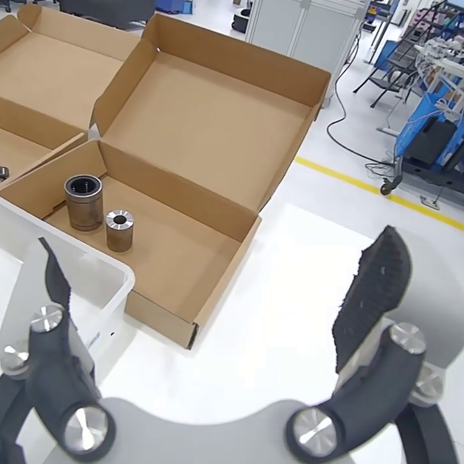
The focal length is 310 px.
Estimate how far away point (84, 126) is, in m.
0.538
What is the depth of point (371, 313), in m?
0.085
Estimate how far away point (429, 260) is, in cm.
8.1
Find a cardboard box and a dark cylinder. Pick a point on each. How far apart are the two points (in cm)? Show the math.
Cardboard box: pixel (48, 60), depth: about 62.2 cm
Dark cylinder: pixel (84, 189), depth: about 44.9 cm
Gap across the image: about 33.1 cm
Depth gap = 62.2 - 44.9 = 17.3 cm
Total distance = sqrt(gap across the image^2 + depth gap^2) = sqrt(33.1^2 + 17.3^2) = 37.3 cm
